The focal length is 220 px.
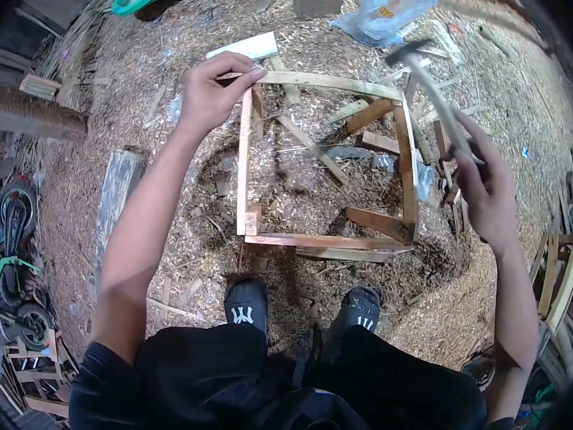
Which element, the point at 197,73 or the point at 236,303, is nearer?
the point at 197,73

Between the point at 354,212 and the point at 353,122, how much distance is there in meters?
0.206

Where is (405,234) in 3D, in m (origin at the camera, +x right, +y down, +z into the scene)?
(0.168, 0.027, 0.278)

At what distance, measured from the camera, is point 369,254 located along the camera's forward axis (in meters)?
0.481

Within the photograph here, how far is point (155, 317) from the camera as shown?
581mm

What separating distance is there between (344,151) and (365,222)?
19.0cm

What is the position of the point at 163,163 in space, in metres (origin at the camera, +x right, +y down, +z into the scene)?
(-0.156, -0.067, 0.243)

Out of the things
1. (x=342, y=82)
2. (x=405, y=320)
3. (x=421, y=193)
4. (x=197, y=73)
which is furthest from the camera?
(x=405, y=320)

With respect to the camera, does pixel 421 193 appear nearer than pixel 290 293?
Yes

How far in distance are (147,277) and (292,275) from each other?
1.161ft

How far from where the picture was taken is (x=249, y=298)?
0.504m

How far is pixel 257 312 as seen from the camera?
500mm

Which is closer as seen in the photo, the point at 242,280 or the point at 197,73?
the point at 197,73

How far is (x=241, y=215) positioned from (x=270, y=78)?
0.193 meters

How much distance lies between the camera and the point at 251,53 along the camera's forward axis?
45.0 centimetres

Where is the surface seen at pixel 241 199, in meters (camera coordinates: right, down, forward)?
(-0.056, -0.020, 0.270)

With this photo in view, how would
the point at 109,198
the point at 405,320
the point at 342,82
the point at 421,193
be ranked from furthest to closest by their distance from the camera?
the point at 405,320 > the point at 109,198 > the point at 421,193 > the point at 342,82

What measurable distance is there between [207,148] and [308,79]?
0.343 m

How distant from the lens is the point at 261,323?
1.620 ft

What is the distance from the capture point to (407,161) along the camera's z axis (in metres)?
0.290

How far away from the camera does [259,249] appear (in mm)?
521

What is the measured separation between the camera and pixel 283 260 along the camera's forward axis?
1.738 ft

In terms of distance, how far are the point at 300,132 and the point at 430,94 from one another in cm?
34.5
